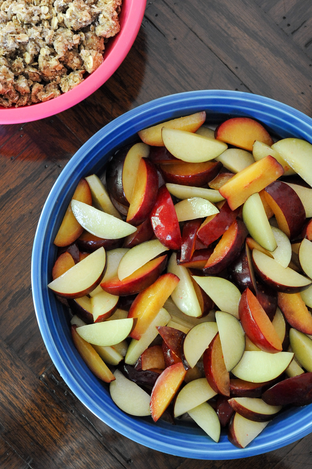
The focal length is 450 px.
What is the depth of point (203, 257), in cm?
32.3
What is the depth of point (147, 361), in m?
0.327
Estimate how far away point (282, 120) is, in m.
0.323
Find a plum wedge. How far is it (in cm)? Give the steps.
Position in the image: (69, 218)
Edges: (62, 246), (86, 182)
Apparent size = sqrt((86 - 62)^2 + (246 - 182)^2) = 68 px
Real size ≈ 5.0 cm
Distance from the camera = focal length * real size / apparent size = 450 * 5.0 / 68 = 33.1 cm
